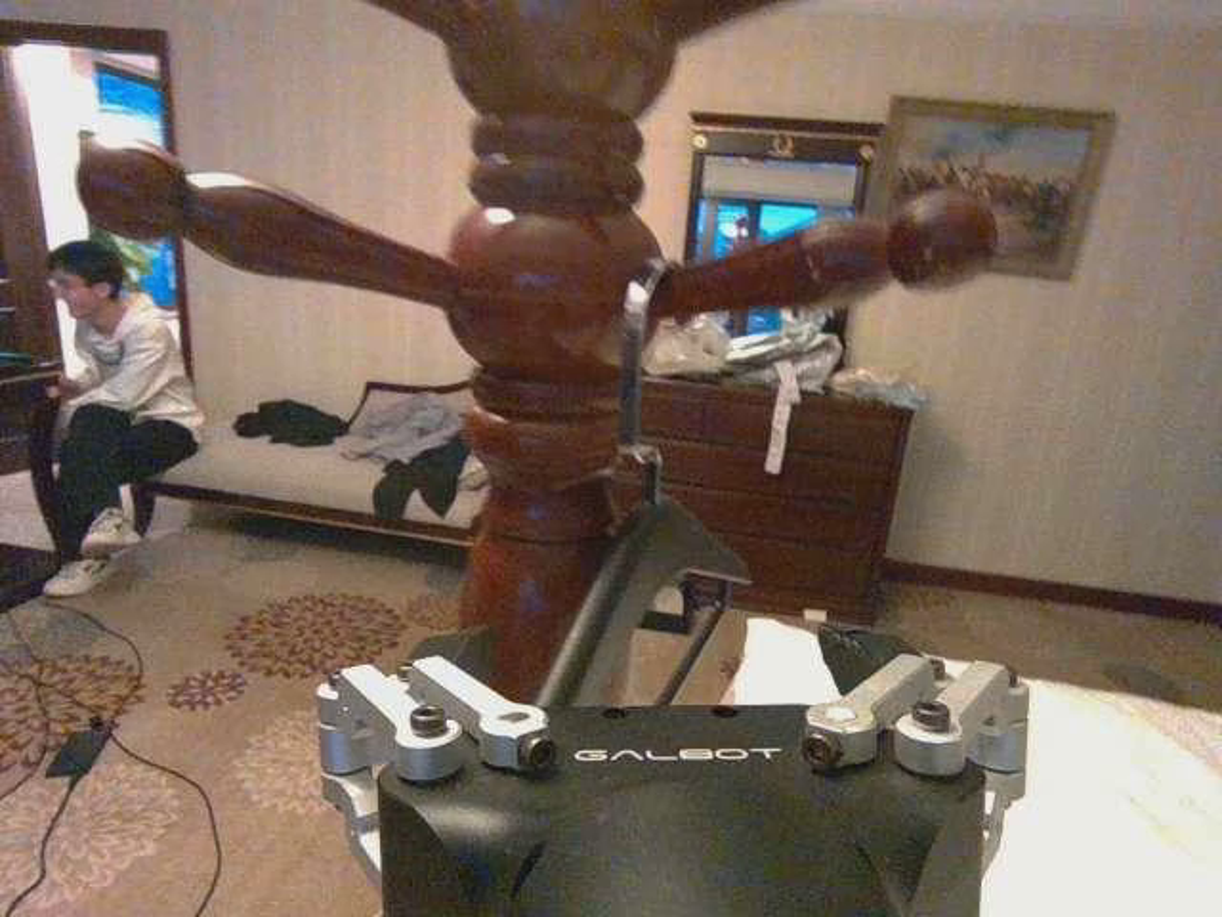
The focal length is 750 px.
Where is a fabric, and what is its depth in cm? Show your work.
Location: (134, 373)
Edges: (130, 414), (156, 306)
Apparent size = √((156 - 130)² + (414 - 306)²) = 111 px
Real size ≈ 42.8 cm
Depth = focal length × real size / apparent size = 750 × 42.8 / 111 = 289.2 cm
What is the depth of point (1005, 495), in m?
3.323
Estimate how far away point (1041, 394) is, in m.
3.182
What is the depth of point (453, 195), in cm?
332.7
